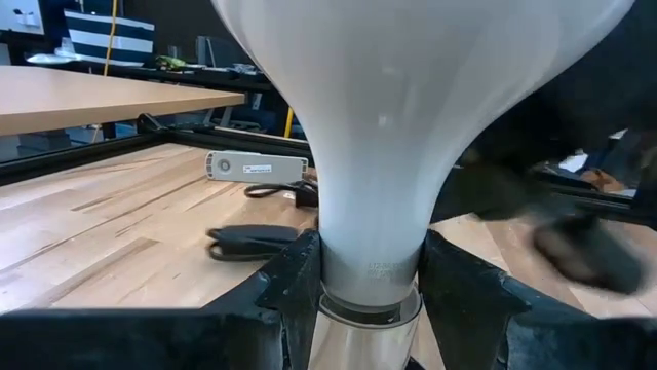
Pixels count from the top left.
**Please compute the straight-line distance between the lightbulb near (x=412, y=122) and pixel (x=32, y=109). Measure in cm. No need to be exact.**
My estimate is 59 centimeters.

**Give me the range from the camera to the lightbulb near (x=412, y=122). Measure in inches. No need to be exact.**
About 3 inches from the camera.

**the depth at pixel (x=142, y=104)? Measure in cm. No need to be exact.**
61 centimeters from the camera.

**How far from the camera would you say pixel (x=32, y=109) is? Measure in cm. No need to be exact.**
It's roughly 46 centimeters from the lens.

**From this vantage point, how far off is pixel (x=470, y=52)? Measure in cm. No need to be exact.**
About 6 centimeters from the camera.

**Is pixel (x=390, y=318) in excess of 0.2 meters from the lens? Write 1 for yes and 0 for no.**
0

